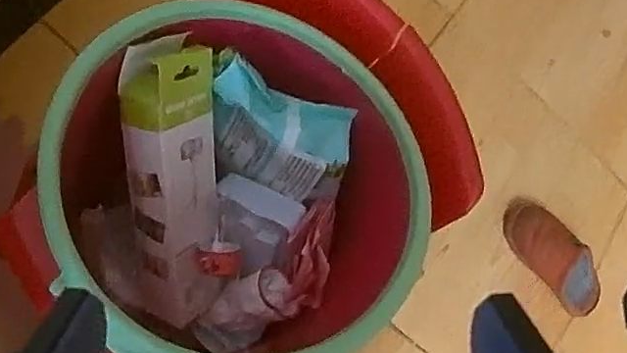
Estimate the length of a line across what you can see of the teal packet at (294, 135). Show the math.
Physical size ≈ 10.5 cm
Opposite edges: (212, 107), (349, 155)
Apparent size = √((349 − 212)² + (155 − 107)²) = 145 px
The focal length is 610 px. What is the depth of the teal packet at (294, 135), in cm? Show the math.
Depth = focal length × physical size ÷ apparent size = 610 × 10.5 ÷ 145 = 44.2 cm
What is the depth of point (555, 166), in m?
1.053
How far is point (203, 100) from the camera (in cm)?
42.2
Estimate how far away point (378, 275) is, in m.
0.412
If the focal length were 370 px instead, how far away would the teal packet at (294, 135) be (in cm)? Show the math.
Depth = focal length × physical size ÷ apparent size = 370 × 10.5 ÷ 145 = 26.8 cm
